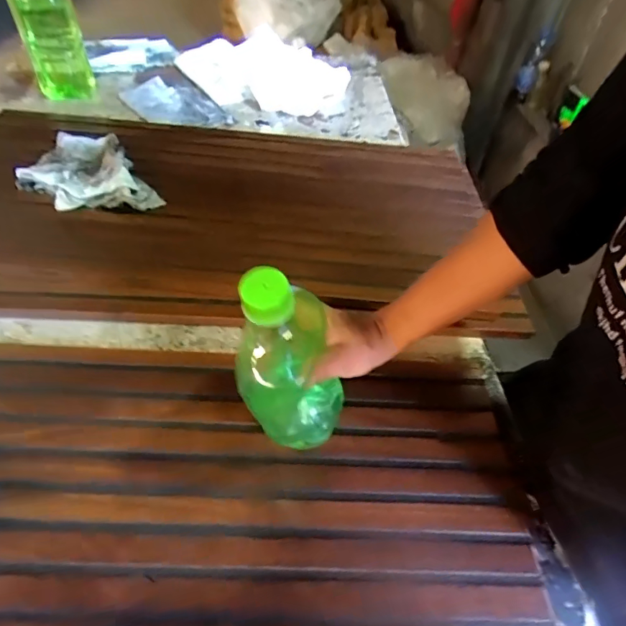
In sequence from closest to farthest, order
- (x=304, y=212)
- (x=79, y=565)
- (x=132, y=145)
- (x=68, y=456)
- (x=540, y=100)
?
1. (x=79, y=565)
2. (x=68, y=456)
3. (x=304, y=212)
4. (x=132, y=145)
5. (x=540, y=100)

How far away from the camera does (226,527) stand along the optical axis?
34.2 centimetres

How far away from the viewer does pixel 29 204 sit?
0.587 meters

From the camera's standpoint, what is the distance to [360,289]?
1.728 feet

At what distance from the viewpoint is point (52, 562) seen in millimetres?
313

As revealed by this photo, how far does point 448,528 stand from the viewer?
35.9 centimetres

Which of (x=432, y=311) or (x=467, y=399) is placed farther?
(x=467, y=399)

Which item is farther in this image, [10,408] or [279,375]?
[10,408]

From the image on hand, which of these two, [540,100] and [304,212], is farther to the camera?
[540,100]

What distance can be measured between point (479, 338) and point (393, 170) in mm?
339

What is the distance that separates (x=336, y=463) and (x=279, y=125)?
0.683 metres

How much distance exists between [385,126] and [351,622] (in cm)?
86.0

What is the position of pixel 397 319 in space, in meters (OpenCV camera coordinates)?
(0.077, 0.008, 0.403)

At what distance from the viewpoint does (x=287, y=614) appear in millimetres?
304

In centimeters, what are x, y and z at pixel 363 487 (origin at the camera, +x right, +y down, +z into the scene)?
(4.5, 15.9, 37.6)

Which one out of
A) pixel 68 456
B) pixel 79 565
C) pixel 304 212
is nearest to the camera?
pixel 79 565

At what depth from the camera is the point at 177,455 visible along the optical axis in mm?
379

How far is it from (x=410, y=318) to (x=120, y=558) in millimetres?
318

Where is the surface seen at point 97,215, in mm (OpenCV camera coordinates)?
(-289, -127, 579)

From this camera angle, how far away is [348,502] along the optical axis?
366mm

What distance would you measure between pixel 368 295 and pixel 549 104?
2197mm

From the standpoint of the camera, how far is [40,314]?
0.483 meters

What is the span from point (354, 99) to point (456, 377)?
73.7cm
